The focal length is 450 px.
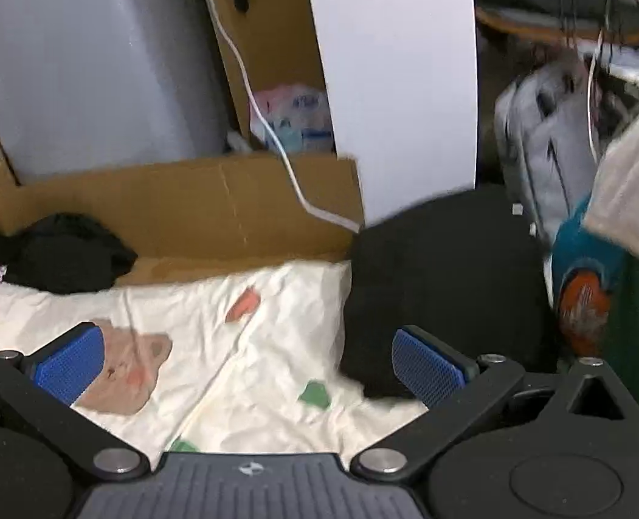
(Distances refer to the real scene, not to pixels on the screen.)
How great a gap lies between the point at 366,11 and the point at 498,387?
0.627 m

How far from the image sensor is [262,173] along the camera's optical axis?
762 mm

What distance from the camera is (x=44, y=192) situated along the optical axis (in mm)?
876

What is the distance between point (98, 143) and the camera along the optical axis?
0.831 meters

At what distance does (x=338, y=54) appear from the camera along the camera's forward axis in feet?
2.055

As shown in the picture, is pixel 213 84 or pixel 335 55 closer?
pixel 335 55

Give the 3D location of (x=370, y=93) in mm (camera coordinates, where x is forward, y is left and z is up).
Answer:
(664, -83, 253)

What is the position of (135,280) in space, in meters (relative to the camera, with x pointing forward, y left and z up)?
(0.907, 0.386, -0.048)

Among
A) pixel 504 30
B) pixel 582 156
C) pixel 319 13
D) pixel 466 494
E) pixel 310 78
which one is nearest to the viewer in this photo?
pixel 466 494

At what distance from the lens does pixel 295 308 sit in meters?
0.754

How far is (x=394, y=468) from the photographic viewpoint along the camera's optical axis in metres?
0.061

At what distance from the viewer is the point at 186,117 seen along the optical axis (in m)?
0.892

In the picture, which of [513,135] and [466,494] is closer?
[466,494]

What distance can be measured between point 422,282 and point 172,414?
0.420 m

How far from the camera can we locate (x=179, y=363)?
700 mm

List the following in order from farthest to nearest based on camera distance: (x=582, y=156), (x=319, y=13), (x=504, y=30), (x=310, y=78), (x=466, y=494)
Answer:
(x=310, y=78)
(x=582, y=156)
(x=504, y=30)
(x=319, y=13)
(x=466, y=494)

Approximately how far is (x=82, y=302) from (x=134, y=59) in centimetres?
49.2

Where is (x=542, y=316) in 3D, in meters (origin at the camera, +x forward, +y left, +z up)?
(0.604, -0.327, -0.086)

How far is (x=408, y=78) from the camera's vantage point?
2.118 ft

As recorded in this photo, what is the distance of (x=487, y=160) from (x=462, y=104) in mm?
192

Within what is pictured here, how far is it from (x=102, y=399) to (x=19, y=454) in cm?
70.7

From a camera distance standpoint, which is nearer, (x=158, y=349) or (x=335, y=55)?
(x=335, y=55)

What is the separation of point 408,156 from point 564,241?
29.2 cm
